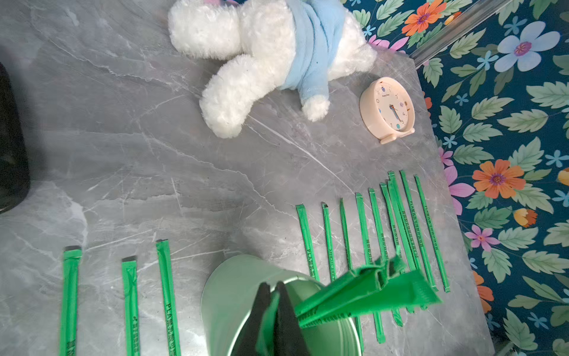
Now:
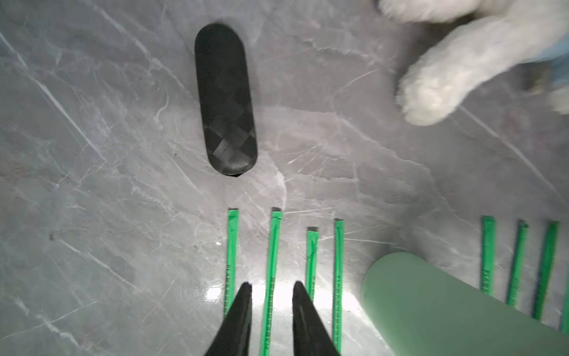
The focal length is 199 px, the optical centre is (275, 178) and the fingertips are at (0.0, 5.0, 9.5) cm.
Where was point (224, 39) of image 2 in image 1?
out of view
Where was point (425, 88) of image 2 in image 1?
[210, 105]
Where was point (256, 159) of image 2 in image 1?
[30, 191]
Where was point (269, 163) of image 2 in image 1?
[58, 193]
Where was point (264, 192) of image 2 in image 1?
[52, 231]
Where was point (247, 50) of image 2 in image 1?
[14, 72]
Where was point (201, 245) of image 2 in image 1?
out of view
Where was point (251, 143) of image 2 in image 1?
[8, 171]
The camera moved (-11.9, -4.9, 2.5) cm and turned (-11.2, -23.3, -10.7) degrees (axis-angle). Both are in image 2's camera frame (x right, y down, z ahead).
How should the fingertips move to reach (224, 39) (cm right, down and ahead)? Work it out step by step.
In image 1: out of view, so can't triangulate
Depth ≈ 23.0 cm
Right of the camera ≈ -5.8 cm
Down from the camera ≈ -15.0 cm
From the fingertips = (right, down, depth) − fingertips = (-5.8, -15.0, 23.0) − (0.0, 5.0, 9.5) = (-5.8, -20.0, 13.5) cm
Between the fingers? no
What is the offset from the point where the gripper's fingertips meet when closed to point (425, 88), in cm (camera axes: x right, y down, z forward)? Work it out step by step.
In image 1: (210, 105)
Lens distortion: small
With the camera's turn undone = (210, 105) rotated by (11.2, 23.3, 10.7) degrees = (310, 56)
Shift in x = 310 − 425 = -115 px
Pixels from centre = 310 − 275 = 35 px
Depth = (focal length × move right − pixels from centre × move ahead) / shift = (199 × (-11.9) − 35 × 2.5) / (-115) = (-2368.1 − 87.5) / (-115) = -2455.6 / (-115) = 21.4 cm
Right of the camera ≈ 16.2 cm
Down from the camera ≈ -9.1 cm
From the fingertips = (right, down, depth) − fingertips = (16.2, -9.1, 21.4) − (0.0, 5.0, 9.5) = (16.2, -14.1, 11.9) cm
Between the fingers? no
